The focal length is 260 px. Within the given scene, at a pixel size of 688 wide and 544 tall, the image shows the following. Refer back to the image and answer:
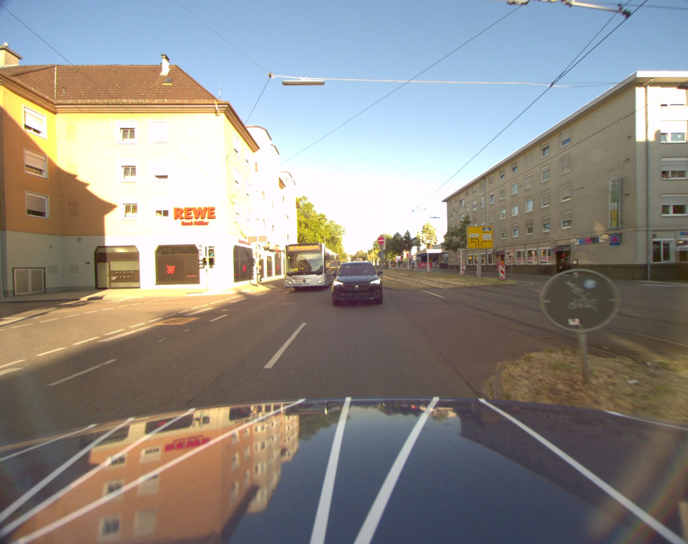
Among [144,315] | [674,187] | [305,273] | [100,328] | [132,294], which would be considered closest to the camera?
[100,328]

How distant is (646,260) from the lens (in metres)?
18.9

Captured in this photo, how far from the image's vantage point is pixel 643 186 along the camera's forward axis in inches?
739

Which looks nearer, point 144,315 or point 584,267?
point 144,315

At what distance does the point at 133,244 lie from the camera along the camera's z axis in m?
19.2

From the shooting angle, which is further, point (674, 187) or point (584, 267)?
point (584, 267)

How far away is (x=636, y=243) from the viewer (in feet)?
62.2

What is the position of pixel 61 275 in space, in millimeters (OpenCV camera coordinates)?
(-20482, 254, 19219)

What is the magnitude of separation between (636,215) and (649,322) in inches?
784

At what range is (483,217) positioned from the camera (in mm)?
40087

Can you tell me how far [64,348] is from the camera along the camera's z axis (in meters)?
6.06

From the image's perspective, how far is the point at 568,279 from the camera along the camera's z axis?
21.7 m

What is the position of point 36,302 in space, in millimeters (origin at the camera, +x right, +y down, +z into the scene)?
(-17257, 1713, 14899)

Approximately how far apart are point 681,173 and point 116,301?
129ft

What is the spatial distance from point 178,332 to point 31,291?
1913 centimetres

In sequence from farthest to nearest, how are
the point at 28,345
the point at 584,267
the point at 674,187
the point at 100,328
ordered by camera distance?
the point at 584,267
the point at 674,187
the point at 100,328
the point at 28,345

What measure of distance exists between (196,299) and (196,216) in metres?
8.61

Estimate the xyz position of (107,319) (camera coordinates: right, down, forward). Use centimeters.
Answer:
(-813, 163, 913)

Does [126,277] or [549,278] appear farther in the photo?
[549,278]

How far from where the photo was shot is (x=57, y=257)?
1897 cm

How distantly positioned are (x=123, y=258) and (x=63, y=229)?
464 centimetres

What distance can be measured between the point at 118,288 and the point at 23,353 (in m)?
16.6

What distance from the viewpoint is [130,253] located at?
19251mm
